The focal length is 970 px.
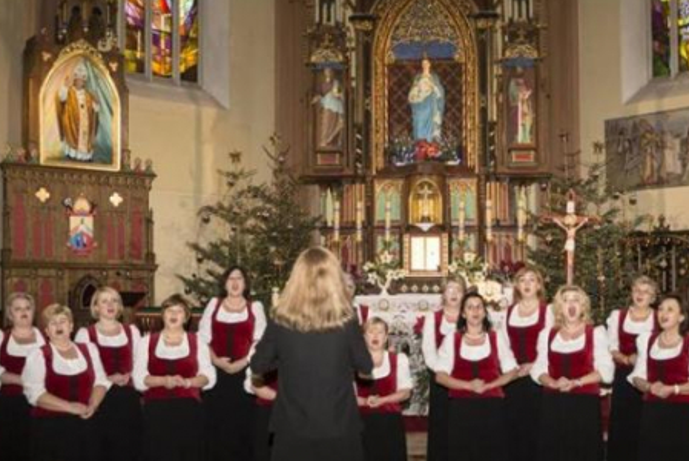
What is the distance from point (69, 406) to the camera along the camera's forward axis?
6.03 m

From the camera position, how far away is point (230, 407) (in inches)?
302

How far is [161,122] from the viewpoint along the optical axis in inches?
678

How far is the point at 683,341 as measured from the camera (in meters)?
5.92

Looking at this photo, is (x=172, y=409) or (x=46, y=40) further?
(x=46, y=40)

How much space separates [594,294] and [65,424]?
7.73 metres

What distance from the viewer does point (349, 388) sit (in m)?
4.15

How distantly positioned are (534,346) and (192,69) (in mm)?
12435

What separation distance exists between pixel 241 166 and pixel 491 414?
12158mm

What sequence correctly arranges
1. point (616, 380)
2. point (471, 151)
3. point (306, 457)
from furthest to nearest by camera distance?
point (471, 151) → point (616, 380) → point (306, 457)

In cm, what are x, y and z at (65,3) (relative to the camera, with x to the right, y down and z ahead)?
(-417, -338, 1511)

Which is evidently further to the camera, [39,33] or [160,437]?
[39,33]

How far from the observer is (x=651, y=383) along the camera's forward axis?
19.7ft

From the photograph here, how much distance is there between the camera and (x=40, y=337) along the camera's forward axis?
661 centimetres

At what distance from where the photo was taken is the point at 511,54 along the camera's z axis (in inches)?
672

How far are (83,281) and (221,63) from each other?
5607 mm

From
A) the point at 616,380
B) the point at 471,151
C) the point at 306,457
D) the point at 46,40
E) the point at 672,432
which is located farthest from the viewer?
the point at 471,151

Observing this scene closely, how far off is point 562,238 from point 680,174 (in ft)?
11.2

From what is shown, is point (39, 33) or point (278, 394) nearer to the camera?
point (278, 394)

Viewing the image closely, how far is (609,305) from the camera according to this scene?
39.3 ft

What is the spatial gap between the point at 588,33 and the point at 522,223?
4.00 m

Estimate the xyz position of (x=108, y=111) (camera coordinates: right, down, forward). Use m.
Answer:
(-3.56, -1.78, 15.09)

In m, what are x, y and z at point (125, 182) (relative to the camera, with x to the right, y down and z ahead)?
(-3.33, -0.72, 15.13)
